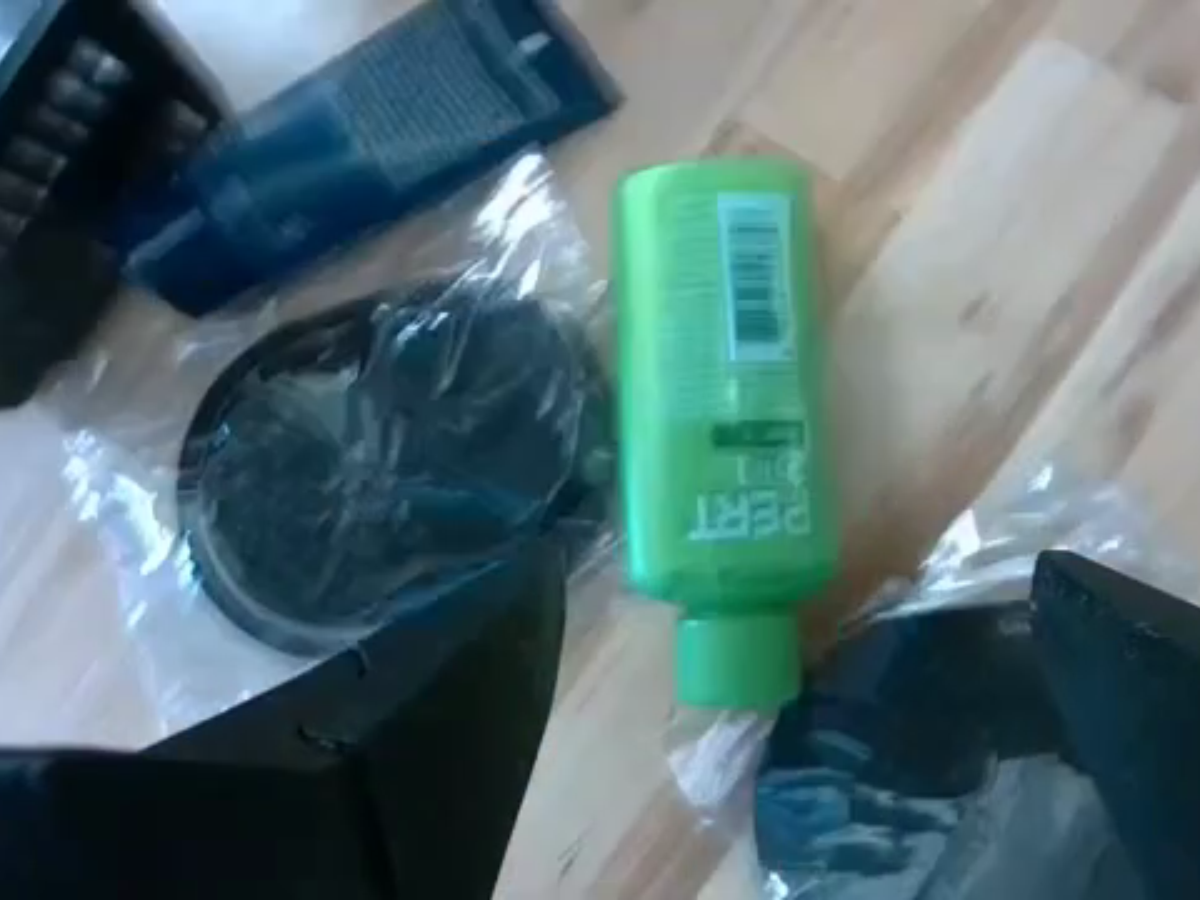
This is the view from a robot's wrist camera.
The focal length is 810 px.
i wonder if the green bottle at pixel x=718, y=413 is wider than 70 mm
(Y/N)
N

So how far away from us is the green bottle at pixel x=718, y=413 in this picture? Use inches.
5.7 in

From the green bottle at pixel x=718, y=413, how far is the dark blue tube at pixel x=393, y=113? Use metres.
0.098 m

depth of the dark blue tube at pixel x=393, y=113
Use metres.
0.170 m

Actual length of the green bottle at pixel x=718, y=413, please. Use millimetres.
99 mm

